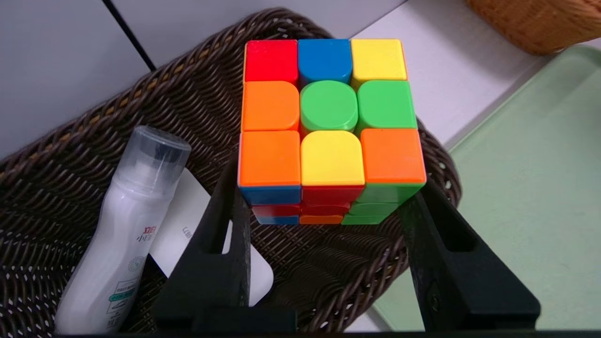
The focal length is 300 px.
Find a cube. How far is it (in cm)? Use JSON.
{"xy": [329, 127], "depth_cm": 9.8}
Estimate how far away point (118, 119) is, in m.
0.199
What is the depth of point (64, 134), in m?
0.191
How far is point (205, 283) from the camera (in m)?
0.074
